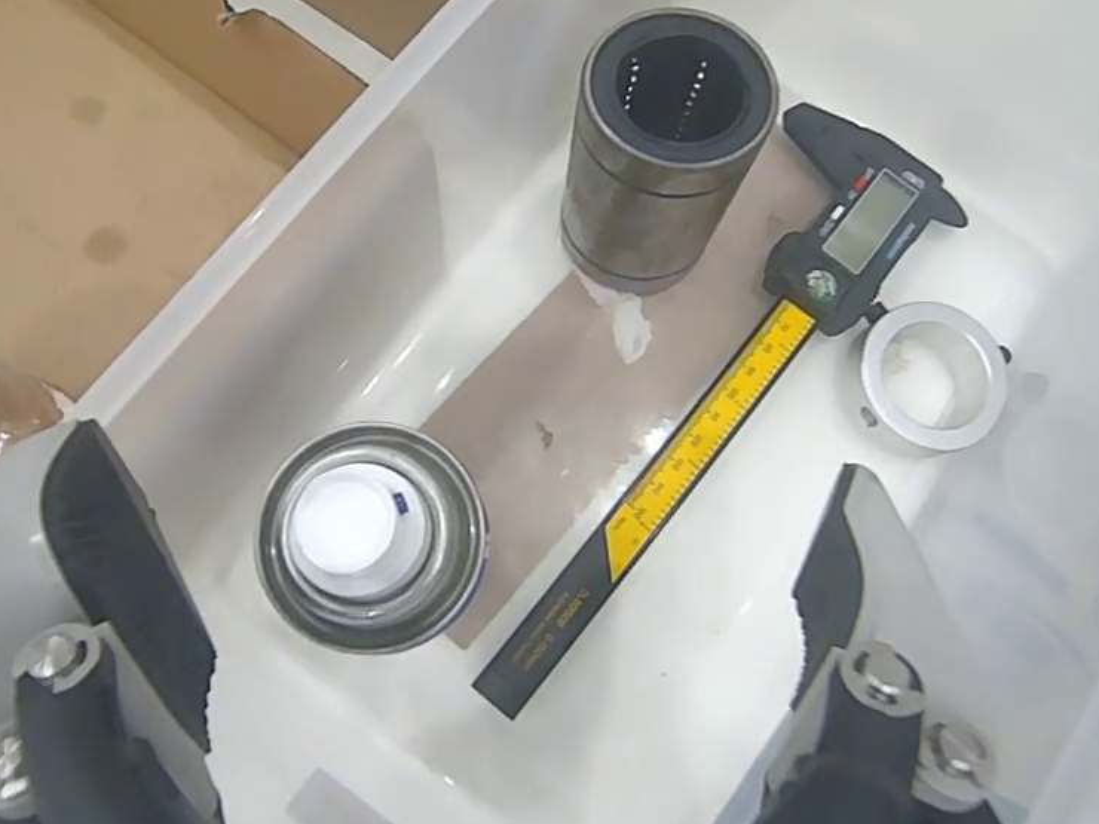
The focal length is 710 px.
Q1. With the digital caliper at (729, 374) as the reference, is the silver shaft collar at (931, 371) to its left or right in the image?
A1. right

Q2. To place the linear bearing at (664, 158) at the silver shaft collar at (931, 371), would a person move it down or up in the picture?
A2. down

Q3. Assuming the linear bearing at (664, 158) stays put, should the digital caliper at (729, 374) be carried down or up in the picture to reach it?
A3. up

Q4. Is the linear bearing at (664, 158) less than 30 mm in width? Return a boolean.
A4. false

